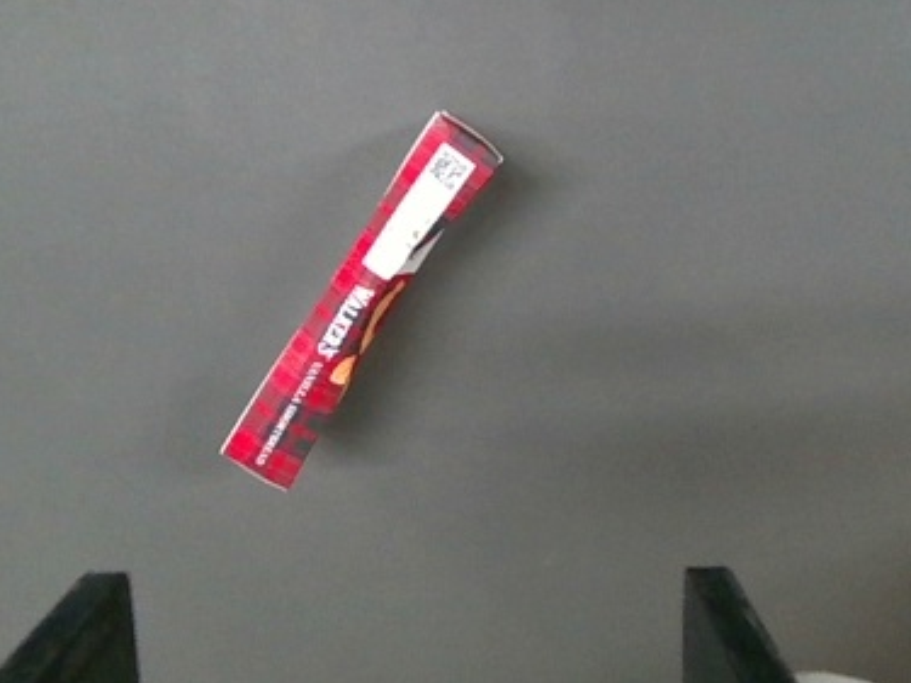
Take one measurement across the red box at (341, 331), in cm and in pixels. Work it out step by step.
Physical size ≈ 22.5 cm
Endpoints: (249, 473), (473, 129)
Size in pixels = √((473 − 249)² + (473 − 129)²) = 411 px
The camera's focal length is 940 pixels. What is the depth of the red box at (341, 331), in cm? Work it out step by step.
Distance from the camera = focal length × physical size / size in pixels = 940 × 22.5 / 411 = 51.5 cm
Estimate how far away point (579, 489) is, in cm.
58.8
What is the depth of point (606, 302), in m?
0.564
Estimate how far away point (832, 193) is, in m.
0.553
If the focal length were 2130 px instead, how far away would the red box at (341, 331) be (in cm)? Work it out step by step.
Distance from the camera = focal length × physical size / size in pixels = 2130 × 22.5 / 411 = 116.6 cm
